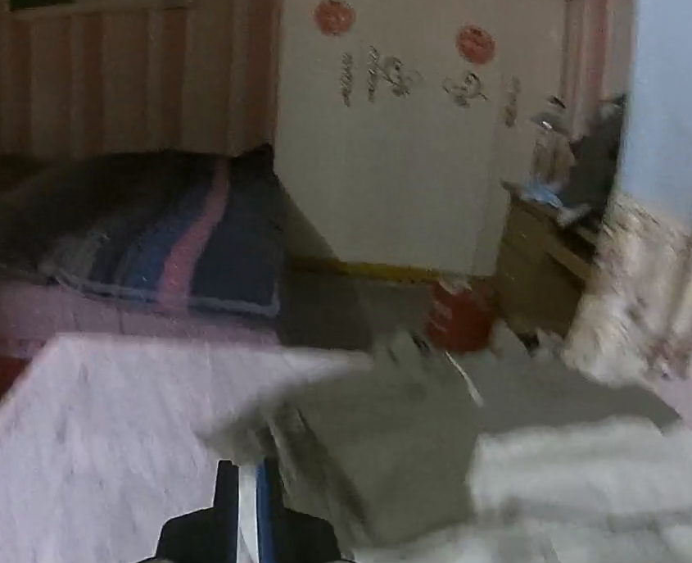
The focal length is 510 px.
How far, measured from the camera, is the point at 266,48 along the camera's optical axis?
290.2 cm

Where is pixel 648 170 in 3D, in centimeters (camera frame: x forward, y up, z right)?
(64.0, 17.5, 45.4)

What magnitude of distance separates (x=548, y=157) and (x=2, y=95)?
346.3 cm

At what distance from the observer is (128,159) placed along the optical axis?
2.740 meters

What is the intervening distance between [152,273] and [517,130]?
223.7cm

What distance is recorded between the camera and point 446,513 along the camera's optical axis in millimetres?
345

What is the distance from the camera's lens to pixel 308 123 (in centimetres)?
257.7

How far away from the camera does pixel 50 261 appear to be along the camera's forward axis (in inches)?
50.09

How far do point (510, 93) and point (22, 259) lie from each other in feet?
8.322

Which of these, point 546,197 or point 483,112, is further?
point 483,112

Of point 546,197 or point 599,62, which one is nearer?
point 546,197

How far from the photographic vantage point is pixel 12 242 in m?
1.352

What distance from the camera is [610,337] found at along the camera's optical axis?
28.76 inches

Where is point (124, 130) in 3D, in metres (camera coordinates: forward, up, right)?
(2.975, 1.027, -1.385)

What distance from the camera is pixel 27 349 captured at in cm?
130.8

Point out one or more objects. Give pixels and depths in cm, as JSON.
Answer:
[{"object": "large grey-green garment", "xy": [373, 456], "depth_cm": 38.7}, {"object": "white wardrobe", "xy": [407, 112], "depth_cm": 261.0}, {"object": "striped blanket", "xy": [145, 242], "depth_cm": 143.6}, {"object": "red container", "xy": [460, 316], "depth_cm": 223.3}]

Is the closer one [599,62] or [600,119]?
[600,119]

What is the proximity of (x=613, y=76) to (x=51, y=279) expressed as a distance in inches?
109.95
